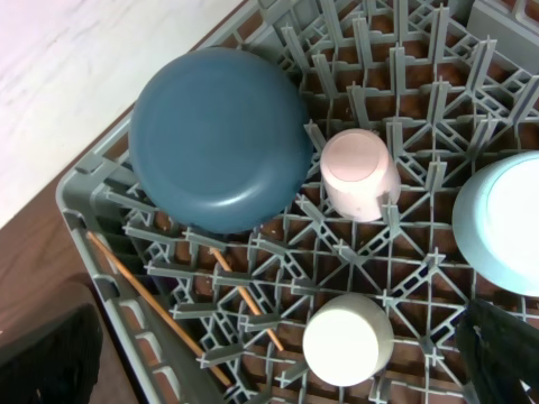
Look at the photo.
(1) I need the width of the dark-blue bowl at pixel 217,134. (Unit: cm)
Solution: 18.2 centimeters
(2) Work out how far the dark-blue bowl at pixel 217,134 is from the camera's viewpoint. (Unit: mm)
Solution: 352 millimeters
